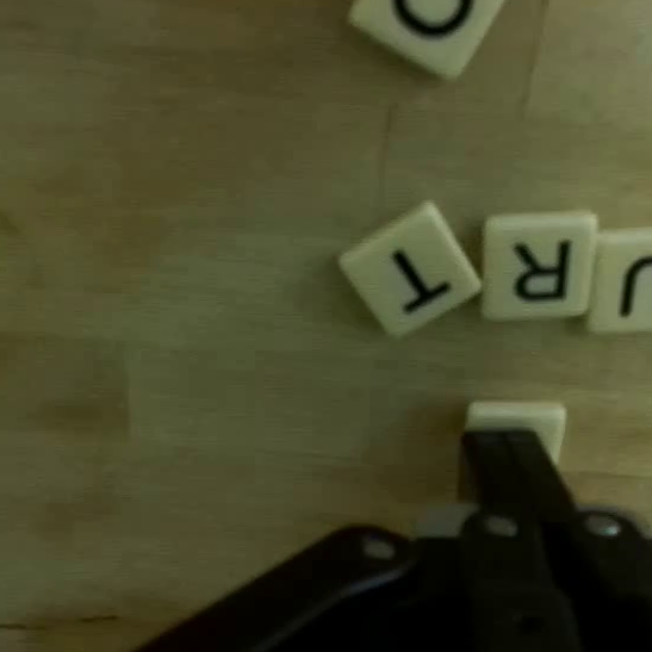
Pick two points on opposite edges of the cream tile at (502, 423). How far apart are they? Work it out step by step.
True size ≈ 2.1 cm
Endpoints: (466, 416), (566, 436)
Size in the image = √((566 - 466)² + (436 - 416)²) = 102 px
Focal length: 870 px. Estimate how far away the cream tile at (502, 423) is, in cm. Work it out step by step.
Distance from the camera = focal length · true size / size in the image = 870 · 2.1 / 102 = 17.9 cm
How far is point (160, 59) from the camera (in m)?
0.133
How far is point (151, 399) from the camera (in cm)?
16.7
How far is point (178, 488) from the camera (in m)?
0.179
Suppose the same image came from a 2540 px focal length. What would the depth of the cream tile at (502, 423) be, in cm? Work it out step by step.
Distance from the camera = focal length · true size / size in the image = 2540 · 2.1 / 102 = 52.3 cm
